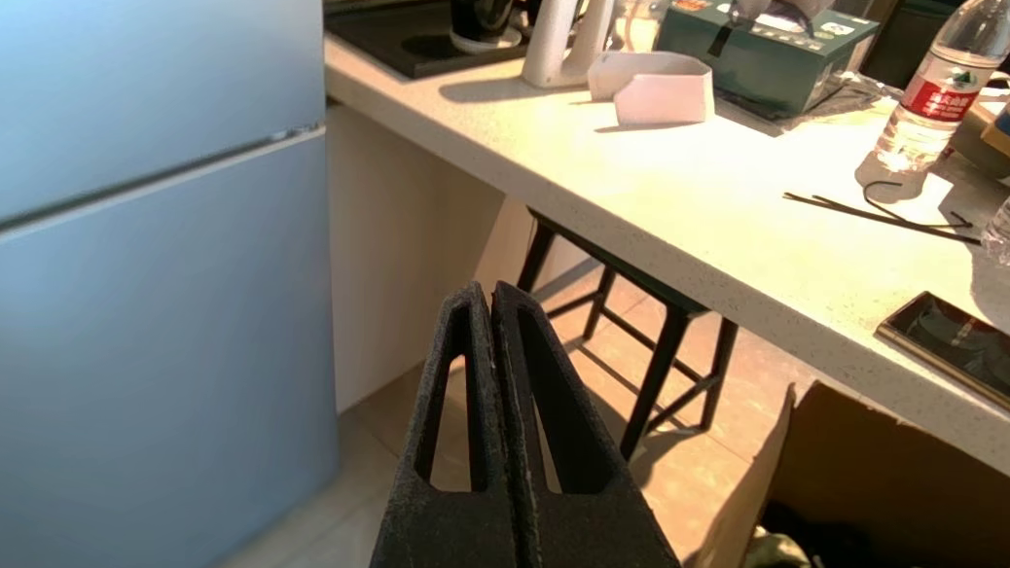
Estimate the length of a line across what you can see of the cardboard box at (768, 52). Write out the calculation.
True size ≈ 23.2 cm
Edges: (663, 24), (838, 71)
Size in pixels = √((838 - 663)² + (71 - 24)²) = 181 px
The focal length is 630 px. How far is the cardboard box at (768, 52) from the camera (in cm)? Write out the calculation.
Distance from the camera = focal length · true size / size in pixels = 630 · 23.2 / 181 = 80.8 cm
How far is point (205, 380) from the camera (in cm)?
89.5
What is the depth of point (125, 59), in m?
0.602
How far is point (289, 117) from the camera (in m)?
0.769
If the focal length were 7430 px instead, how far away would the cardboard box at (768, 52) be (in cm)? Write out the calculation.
Distance from the camera = focal length · true size / size in pixels = 7430 · 23.2 / 181 = 952.4 cm
